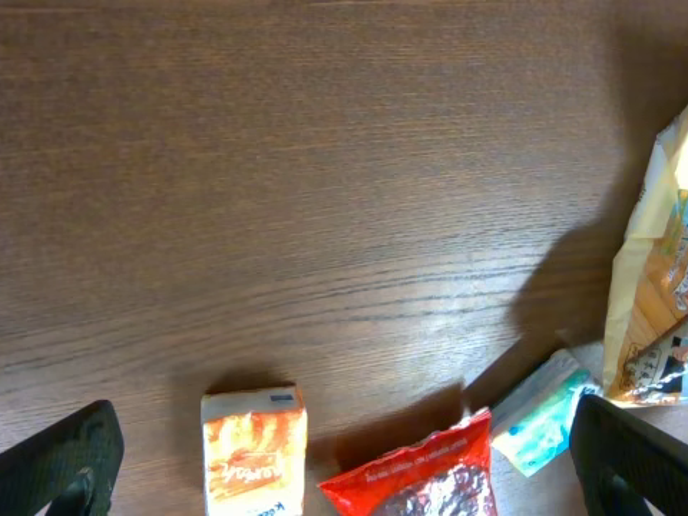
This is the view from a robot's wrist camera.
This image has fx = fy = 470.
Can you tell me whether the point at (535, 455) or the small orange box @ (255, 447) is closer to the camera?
The small orange box @ (255, 447)
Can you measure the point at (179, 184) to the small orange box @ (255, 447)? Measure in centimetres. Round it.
14 cm
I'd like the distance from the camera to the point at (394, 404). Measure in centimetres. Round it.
29 cm
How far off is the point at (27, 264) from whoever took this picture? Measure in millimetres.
212 mm
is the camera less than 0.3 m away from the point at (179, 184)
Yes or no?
Yes
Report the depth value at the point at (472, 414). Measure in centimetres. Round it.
30 cm
